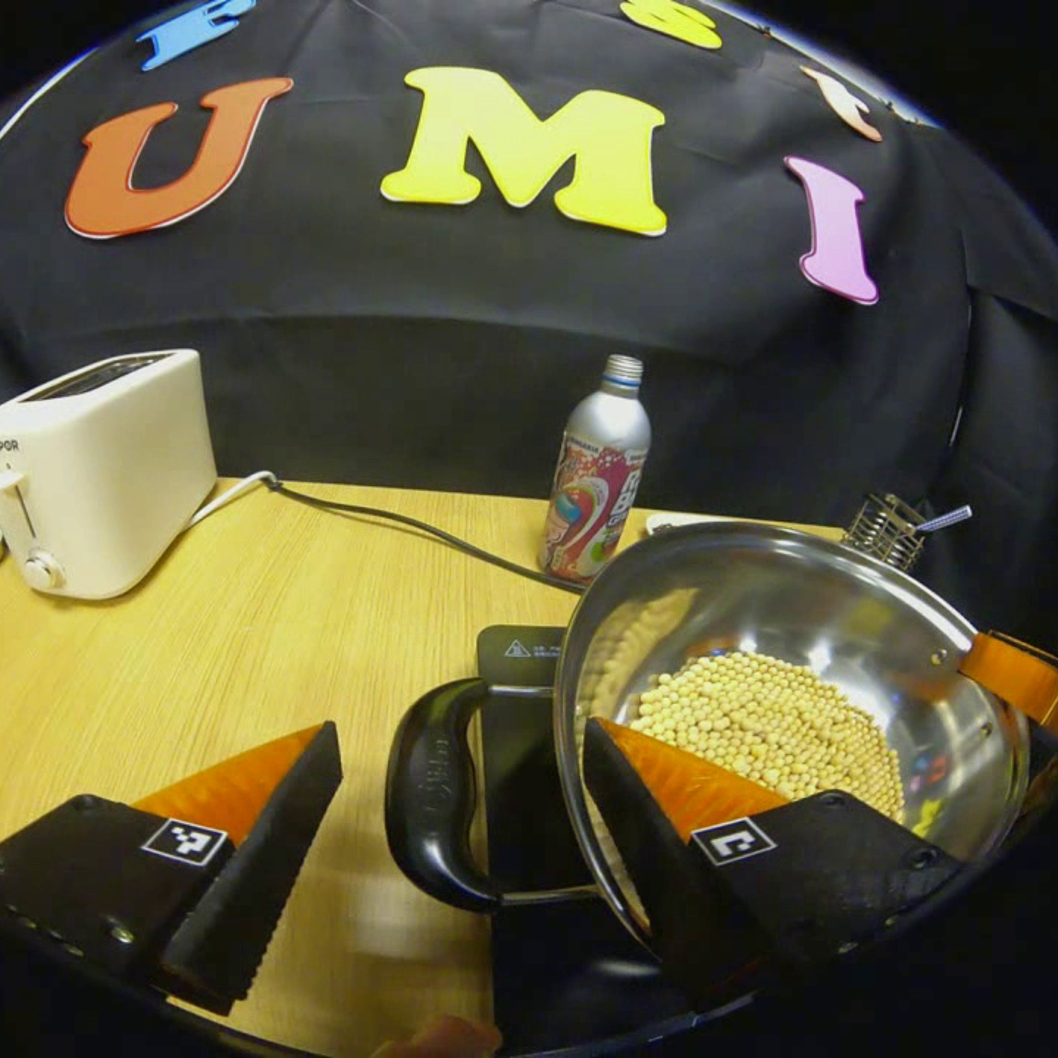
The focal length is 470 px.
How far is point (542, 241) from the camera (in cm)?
44.6
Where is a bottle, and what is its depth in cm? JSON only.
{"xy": [609, 428], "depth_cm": 28.8}
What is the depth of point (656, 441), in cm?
56.2
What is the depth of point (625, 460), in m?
0.30
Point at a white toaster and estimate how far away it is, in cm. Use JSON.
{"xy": [93, 450], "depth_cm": 22.5}
